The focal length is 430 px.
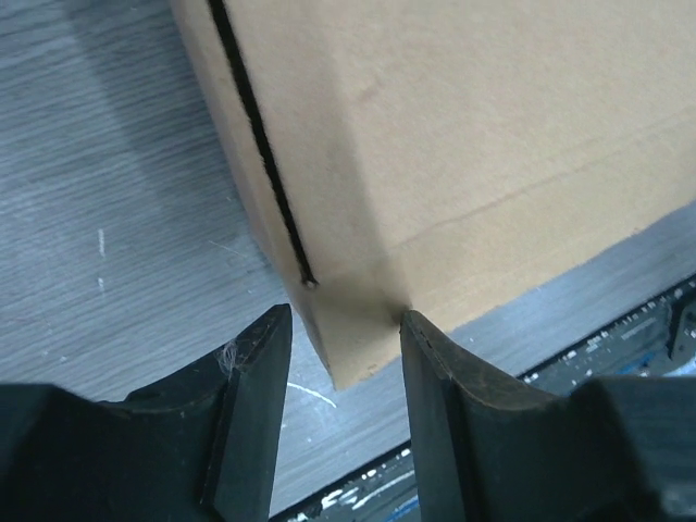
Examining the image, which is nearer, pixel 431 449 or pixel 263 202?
pixel 431 449

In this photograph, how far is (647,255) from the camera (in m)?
0.310

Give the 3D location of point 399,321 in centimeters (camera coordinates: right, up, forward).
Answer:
(1.8, -2.1, 15.3)

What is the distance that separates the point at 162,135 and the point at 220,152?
0.020 m

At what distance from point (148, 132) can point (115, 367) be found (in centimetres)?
9.9

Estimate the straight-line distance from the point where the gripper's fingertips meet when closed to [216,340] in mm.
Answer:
74

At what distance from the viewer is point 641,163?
0.176 metres

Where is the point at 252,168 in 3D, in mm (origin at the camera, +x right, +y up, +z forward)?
(-28, 28, 126)

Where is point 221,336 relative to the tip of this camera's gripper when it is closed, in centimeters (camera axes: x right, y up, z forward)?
(-5.5, -1.6, 4.3)

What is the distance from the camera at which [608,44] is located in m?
0.153

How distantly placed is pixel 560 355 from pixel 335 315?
0.249 metres

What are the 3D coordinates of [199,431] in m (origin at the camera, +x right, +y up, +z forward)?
(-0.021, -0.024, 0.060)

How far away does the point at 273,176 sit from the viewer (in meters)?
0.127

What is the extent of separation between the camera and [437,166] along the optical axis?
14.1 centimetres

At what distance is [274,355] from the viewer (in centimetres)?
11.7

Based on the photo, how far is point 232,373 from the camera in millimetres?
87

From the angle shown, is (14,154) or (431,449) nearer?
(431,449)

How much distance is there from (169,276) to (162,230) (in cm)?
2.0

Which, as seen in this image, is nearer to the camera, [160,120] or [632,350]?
[160,120]

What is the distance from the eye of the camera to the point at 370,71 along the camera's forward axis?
0.124m

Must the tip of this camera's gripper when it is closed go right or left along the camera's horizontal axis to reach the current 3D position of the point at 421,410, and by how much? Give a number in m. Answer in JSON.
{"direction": "right", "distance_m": 0.021}

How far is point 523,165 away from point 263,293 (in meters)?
0.118

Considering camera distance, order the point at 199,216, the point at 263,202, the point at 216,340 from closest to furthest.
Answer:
the point at 263,202, the point at 199,216, the point at 216,340

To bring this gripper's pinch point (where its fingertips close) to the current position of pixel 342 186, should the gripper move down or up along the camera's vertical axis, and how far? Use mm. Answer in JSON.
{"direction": "up", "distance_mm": 40}

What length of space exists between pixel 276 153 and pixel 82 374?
129 mm

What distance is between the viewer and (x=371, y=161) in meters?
0.132

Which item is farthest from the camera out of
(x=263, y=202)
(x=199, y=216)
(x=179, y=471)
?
(x=199, y=216)
